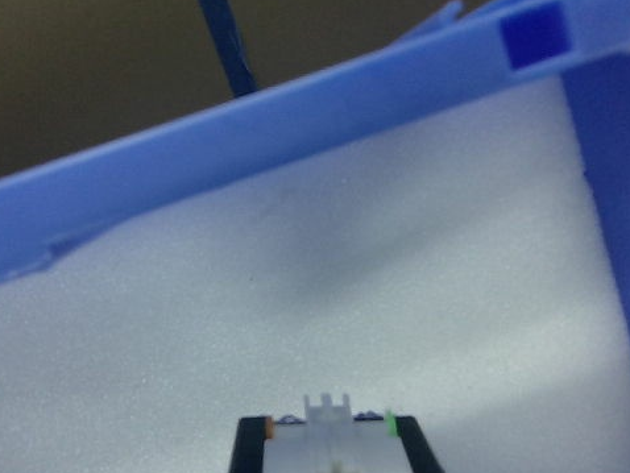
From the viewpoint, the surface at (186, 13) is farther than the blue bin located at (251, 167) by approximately 4.9 in.
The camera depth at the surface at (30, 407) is 9.1 in.
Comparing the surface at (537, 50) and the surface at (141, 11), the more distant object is the surface at (141, 11).
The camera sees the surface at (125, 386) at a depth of 9.2 in.
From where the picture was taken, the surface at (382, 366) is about 9.6 in away.
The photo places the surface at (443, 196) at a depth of 9.4 in.
